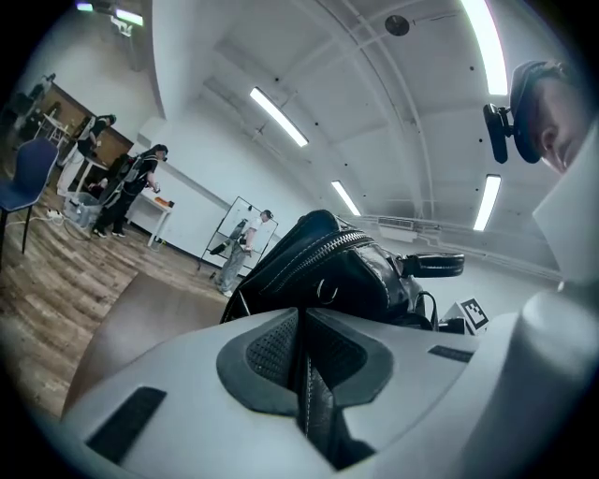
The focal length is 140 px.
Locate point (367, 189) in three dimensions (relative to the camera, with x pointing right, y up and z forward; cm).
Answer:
(168.6, 123.8, 326.0)

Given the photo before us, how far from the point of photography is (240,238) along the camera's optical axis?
7.656 feet

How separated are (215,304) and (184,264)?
251.5 cm

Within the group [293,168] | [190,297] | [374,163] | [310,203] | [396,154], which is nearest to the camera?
[190,297]

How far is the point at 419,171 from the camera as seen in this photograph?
2.01 meters

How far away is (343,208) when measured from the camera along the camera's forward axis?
426.7 centimetres

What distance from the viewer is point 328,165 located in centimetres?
304.6

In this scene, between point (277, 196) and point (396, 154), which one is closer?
point (396, 154)

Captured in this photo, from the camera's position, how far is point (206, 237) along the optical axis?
2.77 m

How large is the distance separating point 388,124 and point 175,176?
3.96m

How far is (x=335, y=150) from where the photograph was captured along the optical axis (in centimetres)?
262.3

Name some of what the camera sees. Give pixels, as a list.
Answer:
- thin black strap (317, 412)

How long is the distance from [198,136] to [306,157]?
2451mm

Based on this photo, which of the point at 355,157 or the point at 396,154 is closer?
the point at 396,154

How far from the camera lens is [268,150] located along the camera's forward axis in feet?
10.33

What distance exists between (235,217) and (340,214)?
3.24m

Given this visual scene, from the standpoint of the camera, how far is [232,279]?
7.494ft

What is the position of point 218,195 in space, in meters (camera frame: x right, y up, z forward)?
(-1.771, 0.945, 2.750)
